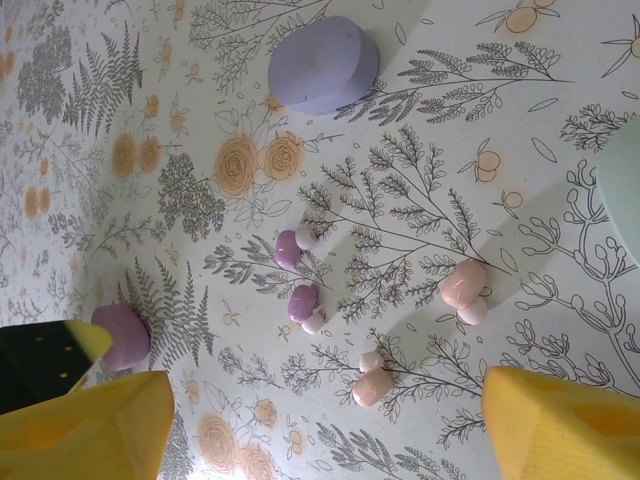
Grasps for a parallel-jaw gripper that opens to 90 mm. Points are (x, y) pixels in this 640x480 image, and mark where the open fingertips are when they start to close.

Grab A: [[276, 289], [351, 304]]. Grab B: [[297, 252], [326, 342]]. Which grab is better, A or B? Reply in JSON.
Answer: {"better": "A", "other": "blocked"}

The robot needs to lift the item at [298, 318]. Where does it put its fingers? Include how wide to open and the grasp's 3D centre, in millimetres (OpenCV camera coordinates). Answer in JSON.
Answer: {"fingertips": [[286, 308], [335, 308]], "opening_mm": 35, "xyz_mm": [-7, 39, 224]}

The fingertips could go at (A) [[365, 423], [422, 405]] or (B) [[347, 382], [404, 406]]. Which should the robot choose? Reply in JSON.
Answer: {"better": "B", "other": "slips"}

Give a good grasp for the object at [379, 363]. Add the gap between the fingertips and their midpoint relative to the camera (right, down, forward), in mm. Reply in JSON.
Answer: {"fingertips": [[342, 385], [406, 365]], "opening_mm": 41, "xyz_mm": [26, 70, 201]}

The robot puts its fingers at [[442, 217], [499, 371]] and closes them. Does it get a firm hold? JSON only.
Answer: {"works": true}

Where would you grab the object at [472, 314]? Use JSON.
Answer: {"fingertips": [[423, 287], [515, 292]]}

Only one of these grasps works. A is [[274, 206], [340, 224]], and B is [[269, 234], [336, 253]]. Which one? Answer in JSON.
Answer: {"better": "B", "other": "misses"}

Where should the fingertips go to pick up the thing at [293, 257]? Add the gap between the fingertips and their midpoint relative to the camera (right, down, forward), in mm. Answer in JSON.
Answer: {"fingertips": [[279, 269], [322, 221]], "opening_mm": 42, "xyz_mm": [-13, 4, 228]}

